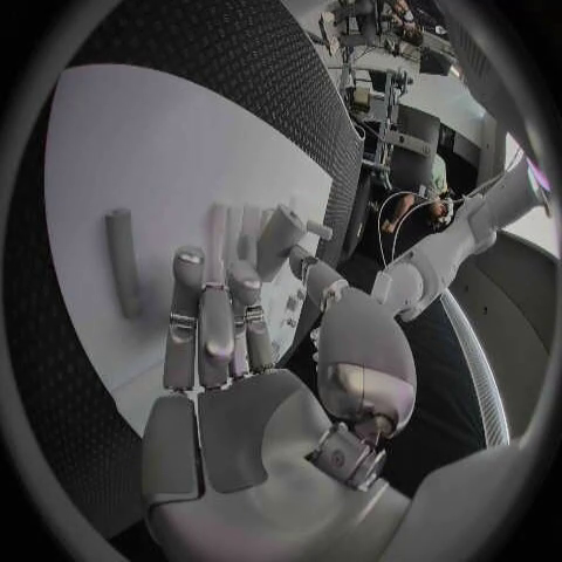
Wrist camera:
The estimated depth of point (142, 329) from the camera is 8.9 centimeters.
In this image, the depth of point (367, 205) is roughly 126.4 centimeters.
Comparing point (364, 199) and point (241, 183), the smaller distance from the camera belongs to point (241, 183).
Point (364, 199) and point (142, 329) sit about 150.5 centimeters from each other.
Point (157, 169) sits 6.9 centimeters from the camera.
